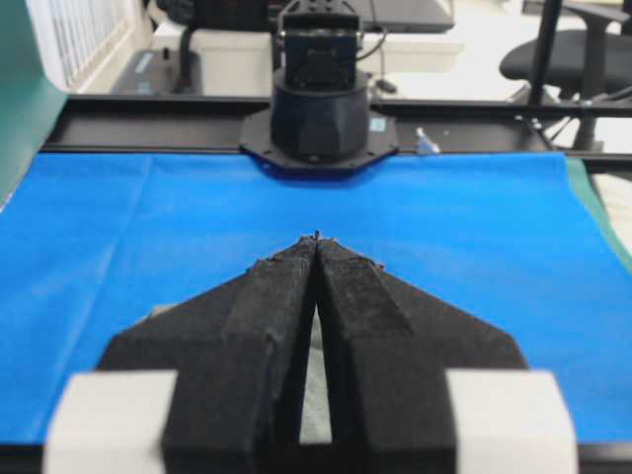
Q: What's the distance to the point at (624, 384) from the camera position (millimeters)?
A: Depth: 482 mm.
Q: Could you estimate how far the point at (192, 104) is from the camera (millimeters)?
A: Its depth is about 910 mm.
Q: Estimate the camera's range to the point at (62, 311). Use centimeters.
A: About 55 cm from the camera.
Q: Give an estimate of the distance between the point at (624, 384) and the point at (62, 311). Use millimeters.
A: Estimated: 469 mm.
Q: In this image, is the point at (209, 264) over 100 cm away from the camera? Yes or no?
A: no
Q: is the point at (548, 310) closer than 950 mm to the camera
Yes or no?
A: yes
